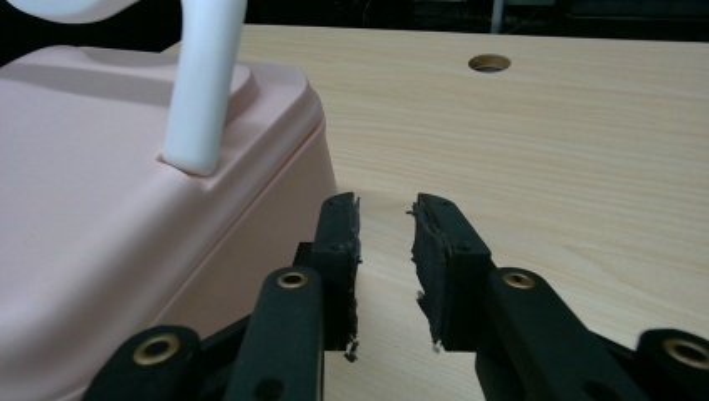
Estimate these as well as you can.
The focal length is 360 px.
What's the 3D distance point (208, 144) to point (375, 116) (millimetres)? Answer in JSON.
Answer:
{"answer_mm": 293}
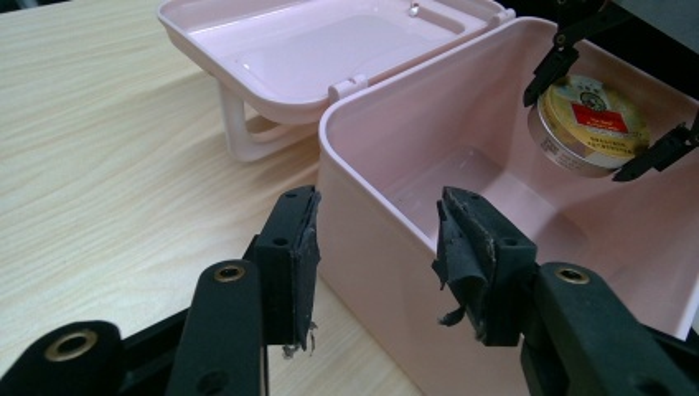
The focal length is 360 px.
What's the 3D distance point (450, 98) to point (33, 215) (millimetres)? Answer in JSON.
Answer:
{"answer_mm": 302}
